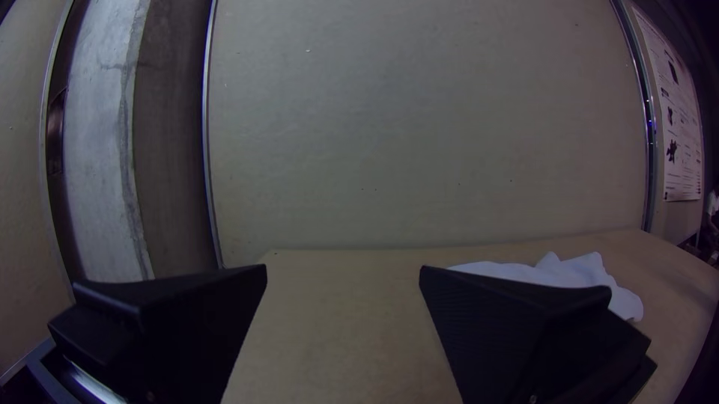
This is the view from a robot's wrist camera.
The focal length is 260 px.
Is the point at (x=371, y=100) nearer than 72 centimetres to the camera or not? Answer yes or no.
yes
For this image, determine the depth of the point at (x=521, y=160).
50.8 centimetres
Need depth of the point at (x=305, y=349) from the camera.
24.2 centimetres
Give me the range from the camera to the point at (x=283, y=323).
28.7 centimetres
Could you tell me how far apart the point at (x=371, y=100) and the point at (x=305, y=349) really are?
48.4 centimetres
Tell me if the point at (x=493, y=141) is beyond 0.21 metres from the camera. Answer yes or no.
yes
